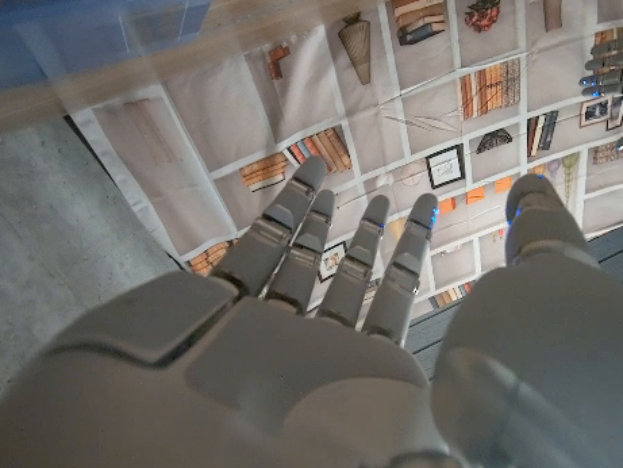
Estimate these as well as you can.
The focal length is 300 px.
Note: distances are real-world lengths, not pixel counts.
Input: Compute the norm of the vector from point (129, 253) to point (358, 125).
Output: Approximately 0.688 meters
Input: Estimate depth: point (58, 112).
Output: Approximately 0.659 meters
Input: Tell which is farther away: point (358, 125) or point (62, 291).
Output: Point (358, 125)
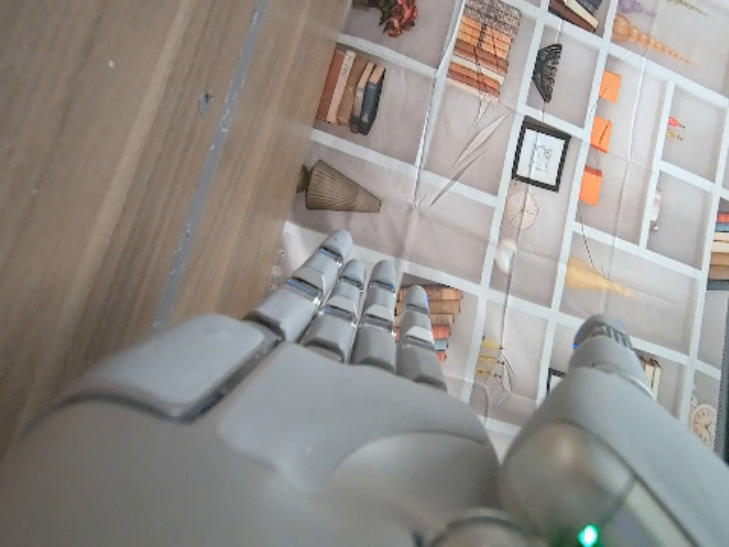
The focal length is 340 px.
Input: Compute the norm of the vector from point (331, 152) to point (334, 113).
Output: Approximately 0.063 meters
Input: Estimate depth: point (643, 99).
Output: Approximately 0.618 meters
Input: Tell which is farther away: point (79, 263) or point (503, 249).
Output: Point (503, 249)
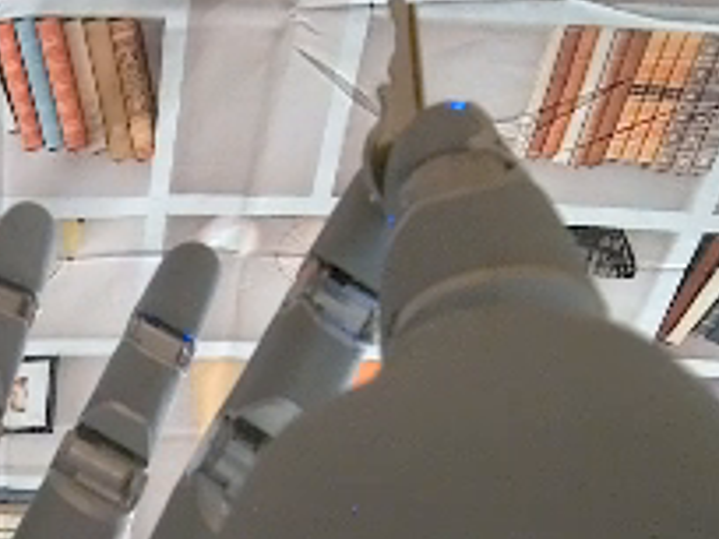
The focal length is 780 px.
Input: Compute the norm of the vector from point (551, 68) to point (37, 135).
Output: Approximately 0.440 meters
Input: Estimate depth: point (259, 241).
Output: Approximately 0.776 meters
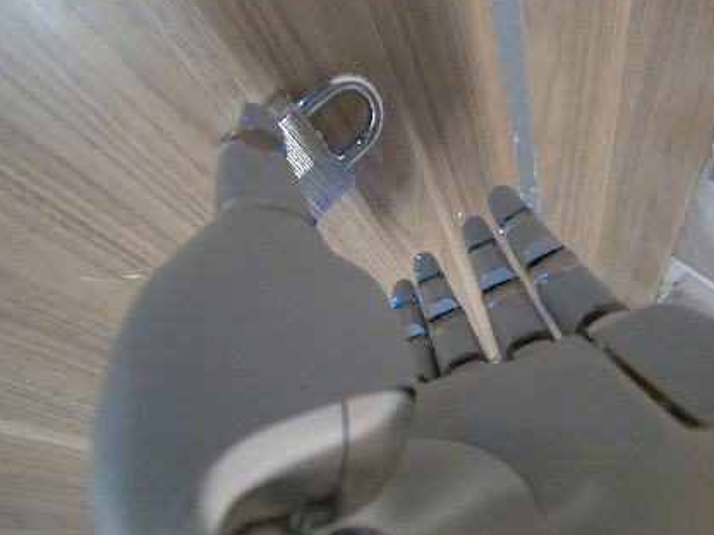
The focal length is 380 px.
Input: Compute the norm of the vector from point (55, 138) to point (338, 79).
Output: Approximately 0.115 meters
Input: Estimate depth: point (74, 462).
Output: Approximately 0.280 meters
